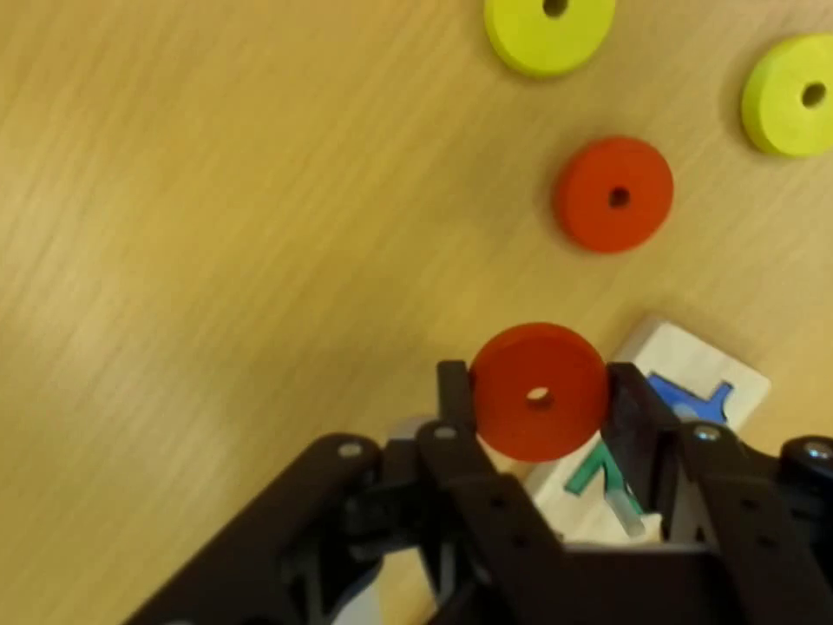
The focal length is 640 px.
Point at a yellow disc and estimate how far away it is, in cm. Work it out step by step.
Position in the image: (804, 101)
Opposite edges: (805, 36), (805, 155)
Apparent span = 155 - 36 = 119 px
Physical span ≈ 3.6 cm
Depth = focal length · physical span / apparent span = 640 · 3.6 / 119 = 19.4 cm
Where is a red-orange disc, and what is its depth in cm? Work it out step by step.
Position in the image: (538, 367)
Opposite edges: (474, 397), (606, 386)
Apparent span = √((606 - 474)² + (397 - 386)²) = 132 px
Physical span ≈ 3.1 cm
Depth = focal length · physical span / apparent span = 640 · 3.1 / 132 = 15.0 cm
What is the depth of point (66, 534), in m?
0.24
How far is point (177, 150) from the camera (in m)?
0.19
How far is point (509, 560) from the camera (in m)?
0.08
